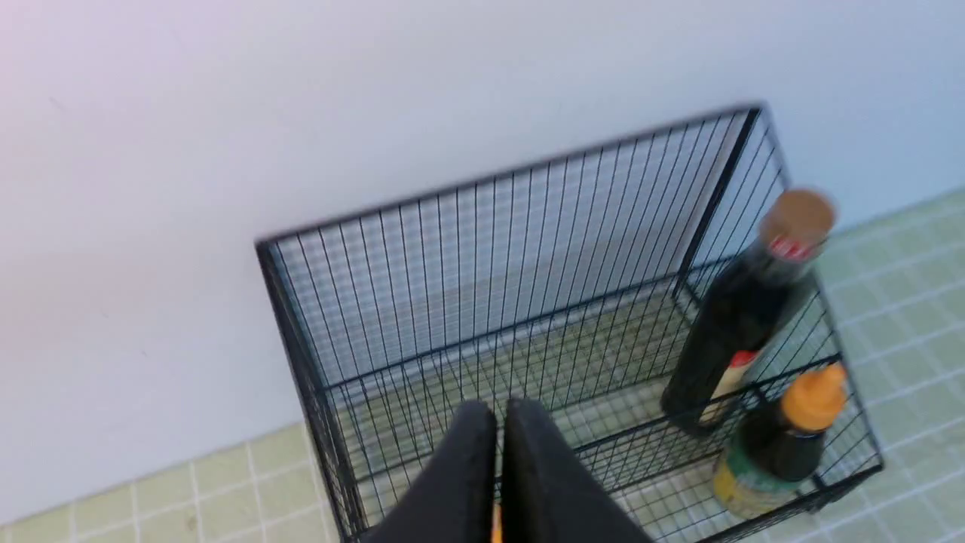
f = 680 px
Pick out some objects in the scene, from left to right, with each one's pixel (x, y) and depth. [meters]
black wire rack: [574, 283]; 0.614 m
bottle with red cap: [755, 296]; 0.437 m
bottle with orange cap: [776, 446]; 0.464 m
dark bottle brown cap: [796, 227]; 0.403 m

